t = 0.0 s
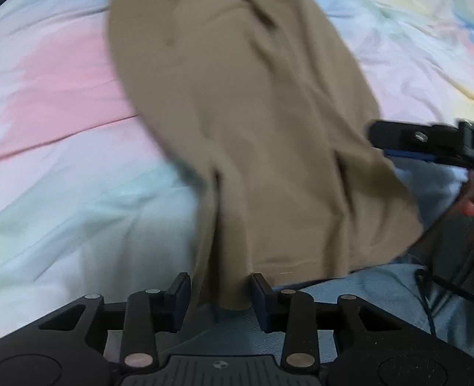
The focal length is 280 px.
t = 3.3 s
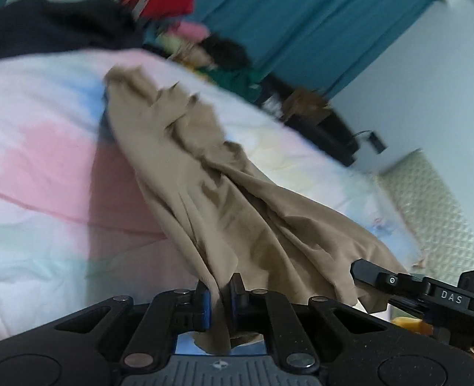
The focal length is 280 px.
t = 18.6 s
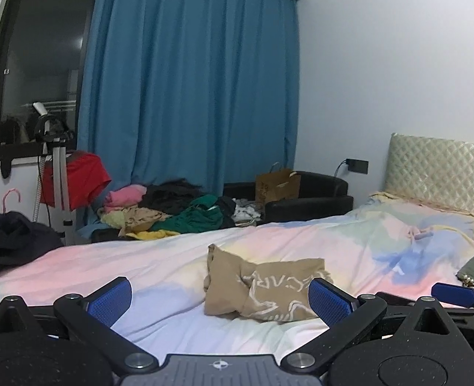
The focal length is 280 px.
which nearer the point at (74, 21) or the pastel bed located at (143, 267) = the pastel bed located at (143, 267)
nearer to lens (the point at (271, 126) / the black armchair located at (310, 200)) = the black armchair located at (310, 200)
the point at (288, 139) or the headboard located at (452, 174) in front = the headboard located at (452, 174)
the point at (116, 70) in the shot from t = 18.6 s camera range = 162.2 centimeters
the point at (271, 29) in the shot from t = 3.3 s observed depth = 181.3 centimeters
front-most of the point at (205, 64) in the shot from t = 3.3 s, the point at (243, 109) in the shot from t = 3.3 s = the point at (243, 109) in the shot from t = 3.3 s
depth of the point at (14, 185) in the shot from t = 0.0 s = 17.5 centimeters
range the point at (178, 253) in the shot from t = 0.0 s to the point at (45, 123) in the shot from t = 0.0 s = 16.7 centimeters
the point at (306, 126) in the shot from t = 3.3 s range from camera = 164.9 centimeters
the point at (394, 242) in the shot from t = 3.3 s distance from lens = 116.5 centimeters
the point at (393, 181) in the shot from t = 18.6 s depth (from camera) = 152.6 centimeters
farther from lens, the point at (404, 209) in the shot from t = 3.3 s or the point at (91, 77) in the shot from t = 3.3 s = the point at (404, 209) in the shot from t = 3.3 s
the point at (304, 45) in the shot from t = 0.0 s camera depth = 25.9 centimeters
